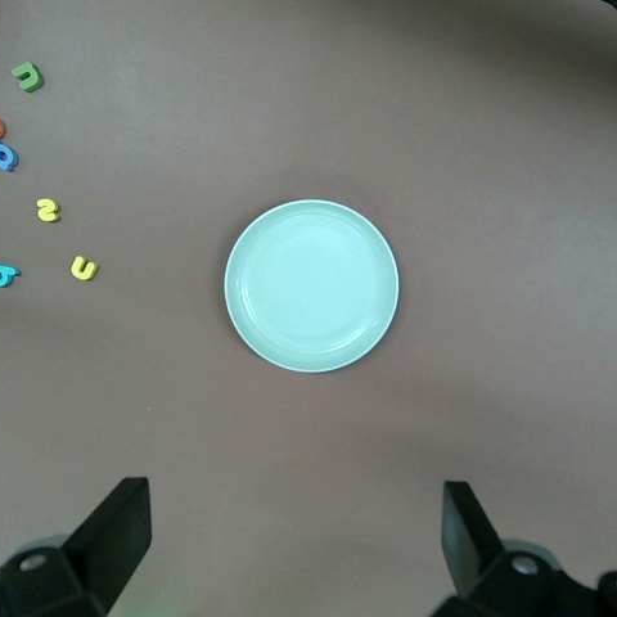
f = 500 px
check: width of the green plate < 10 in? Answer yes or no. Yes
